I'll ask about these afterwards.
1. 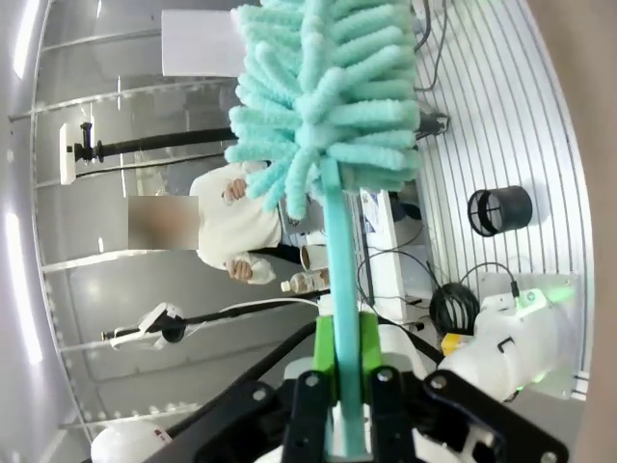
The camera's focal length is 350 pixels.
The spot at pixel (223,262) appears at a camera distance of 1.6 meters.
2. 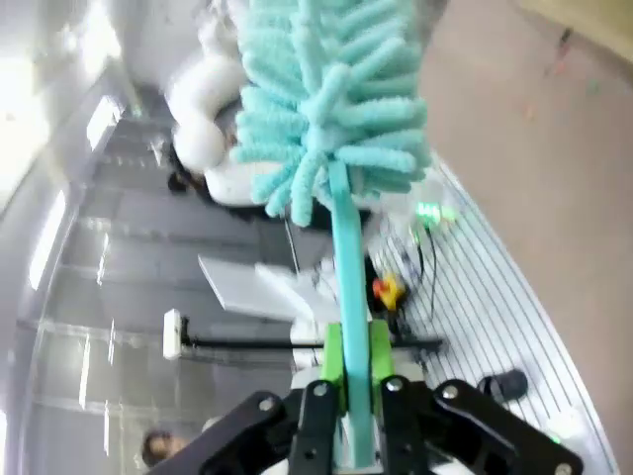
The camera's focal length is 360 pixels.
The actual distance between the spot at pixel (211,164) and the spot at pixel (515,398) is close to 0.8 meters.
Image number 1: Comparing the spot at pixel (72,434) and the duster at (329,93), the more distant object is the spot at pixel (72,434).
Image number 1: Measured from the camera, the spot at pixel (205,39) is 0.7 meters away.
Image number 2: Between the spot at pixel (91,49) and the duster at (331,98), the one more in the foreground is the duster at (331,98).
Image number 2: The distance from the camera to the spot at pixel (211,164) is 0.7 meters.
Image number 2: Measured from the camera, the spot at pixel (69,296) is 2.4 meters away.
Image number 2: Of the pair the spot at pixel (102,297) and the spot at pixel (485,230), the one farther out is the spot at pixel (102,297).
